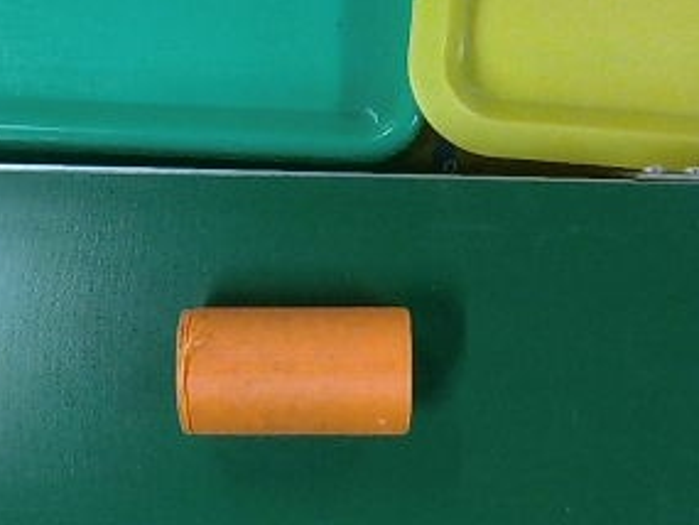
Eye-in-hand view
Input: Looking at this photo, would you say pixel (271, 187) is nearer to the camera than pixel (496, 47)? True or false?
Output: true
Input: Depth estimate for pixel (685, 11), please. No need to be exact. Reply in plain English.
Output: Around 19 inches.
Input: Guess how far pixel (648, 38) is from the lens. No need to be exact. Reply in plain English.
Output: Around 19 inches.
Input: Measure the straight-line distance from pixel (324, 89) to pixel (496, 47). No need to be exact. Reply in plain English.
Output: It's about 3 inches.
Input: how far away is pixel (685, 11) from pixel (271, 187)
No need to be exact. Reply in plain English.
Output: Best guess: 8 inches.
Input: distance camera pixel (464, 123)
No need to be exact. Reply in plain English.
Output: It's roughly 18 inches from the lens.
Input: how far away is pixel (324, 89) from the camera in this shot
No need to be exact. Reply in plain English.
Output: Maybe 19 inches.
